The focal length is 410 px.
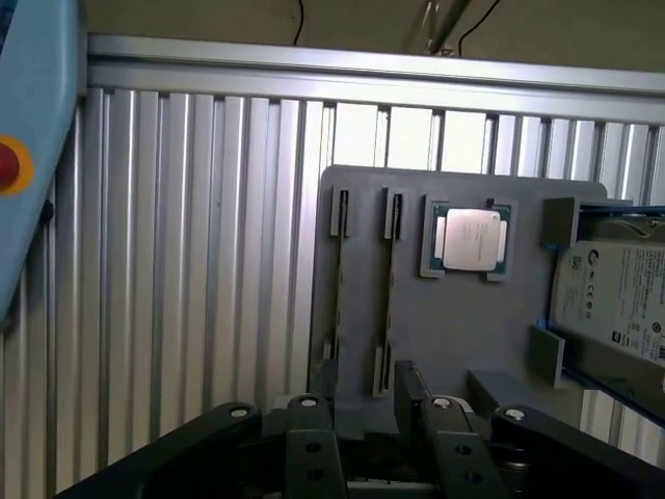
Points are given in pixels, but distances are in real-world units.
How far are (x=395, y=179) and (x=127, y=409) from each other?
0.874 ft

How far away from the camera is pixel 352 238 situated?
0.297 meters

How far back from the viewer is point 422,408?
107 millimetres

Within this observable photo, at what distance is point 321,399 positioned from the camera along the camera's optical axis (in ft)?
0.362

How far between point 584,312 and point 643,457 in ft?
0.533

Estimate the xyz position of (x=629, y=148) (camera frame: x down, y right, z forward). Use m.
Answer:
(-0.079, 0.221, 0.300)

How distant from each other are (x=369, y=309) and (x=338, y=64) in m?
0.177

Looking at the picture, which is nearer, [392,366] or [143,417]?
[392,366]

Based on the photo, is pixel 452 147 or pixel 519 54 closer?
pixel 452 147

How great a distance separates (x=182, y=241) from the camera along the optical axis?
303 millimetres

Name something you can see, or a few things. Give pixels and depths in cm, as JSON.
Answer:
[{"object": "gray holder", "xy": [457, 323], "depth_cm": 30.1}, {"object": "ram", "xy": [389, 291], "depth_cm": 29.3}, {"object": "CPU", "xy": [470, 238], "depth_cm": 28.2}]

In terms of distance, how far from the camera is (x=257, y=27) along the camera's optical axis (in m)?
1.111

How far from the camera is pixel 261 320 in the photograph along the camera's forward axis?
307mm

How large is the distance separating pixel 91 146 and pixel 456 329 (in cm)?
30.0

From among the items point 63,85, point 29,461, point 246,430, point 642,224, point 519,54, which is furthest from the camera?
point 519,54

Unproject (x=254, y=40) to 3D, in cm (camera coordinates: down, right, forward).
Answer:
(-58.8, -21.3, 111.5)

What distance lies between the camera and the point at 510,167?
300mm

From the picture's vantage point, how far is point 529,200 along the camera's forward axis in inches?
11.57
